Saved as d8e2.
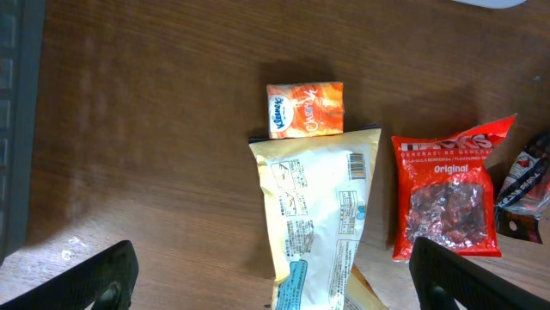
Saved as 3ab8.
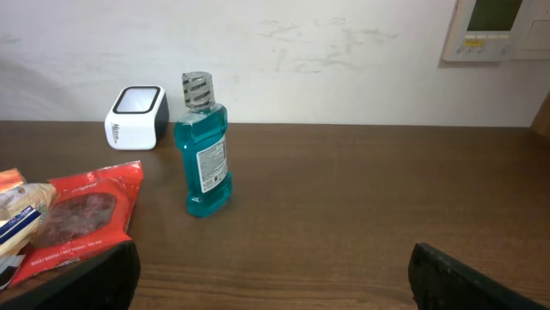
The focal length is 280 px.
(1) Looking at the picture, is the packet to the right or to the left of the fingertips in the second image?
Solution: left
